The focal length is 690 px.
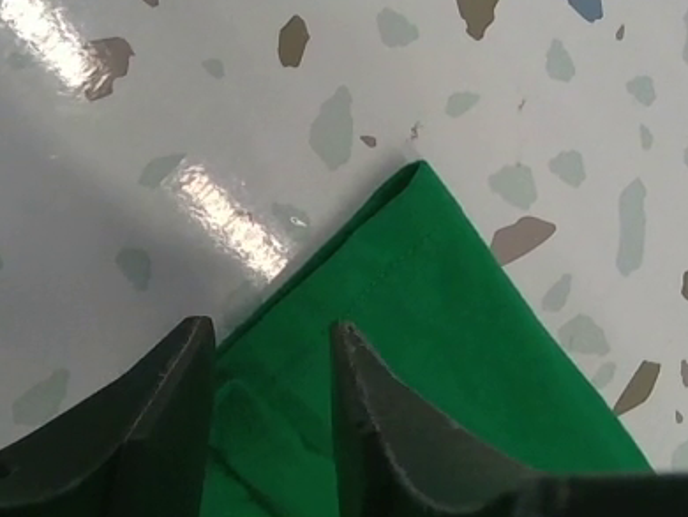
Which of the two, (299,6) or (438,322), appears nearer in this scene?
(299,6)

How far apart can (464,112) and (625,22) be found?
2.60 inches

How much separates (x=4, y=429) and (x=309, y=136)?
0.359ft

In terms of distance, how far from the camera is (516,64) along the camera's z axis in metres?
0.209

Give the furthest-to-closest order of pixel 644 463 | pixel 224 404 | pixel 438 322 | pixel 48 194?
pixel 644 463, pixel 438 322, pixel 224 404, pixel 48 194

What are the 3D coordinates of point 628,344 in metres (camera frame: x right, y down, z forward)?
(0.097, 0.029, 0.241)

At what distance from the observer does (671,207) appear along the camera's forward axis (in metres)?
0.239

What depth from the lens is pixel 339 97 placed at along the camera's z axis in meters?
0.190

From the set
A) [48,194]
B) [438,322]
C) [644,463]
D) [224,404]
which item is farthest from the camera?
[644,463]

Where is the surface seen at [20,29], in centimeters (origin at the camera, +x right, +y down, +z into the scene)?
(-7.8, -5.5, 15.8)

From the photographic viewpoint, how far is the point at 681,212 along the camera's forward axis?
24.2 cm

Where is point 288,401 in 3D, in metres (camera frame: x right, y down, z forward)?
(-0.016, 0.040, 0.193)

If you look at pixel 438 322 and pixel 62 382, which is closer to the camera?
pixel 62 382

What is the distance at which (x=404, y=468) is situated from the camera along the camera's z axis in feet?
0.246

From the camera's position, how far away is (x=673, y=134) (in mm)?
235

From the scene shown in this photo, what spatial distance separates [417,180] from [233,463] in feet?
0.308

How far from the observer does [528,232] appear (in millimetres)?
219

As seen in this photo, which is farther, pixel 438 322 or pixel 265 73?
pixel 438 322

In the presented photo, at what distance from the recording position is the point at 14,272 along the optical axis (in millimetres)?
166

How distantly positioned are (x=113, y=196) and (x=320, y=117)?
59 millimetres

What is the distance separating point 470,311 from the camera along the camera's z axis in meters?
0.211

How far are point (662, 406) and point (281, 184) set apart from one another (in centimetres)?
16.1

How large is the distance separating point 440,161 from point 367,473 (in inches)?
5.42
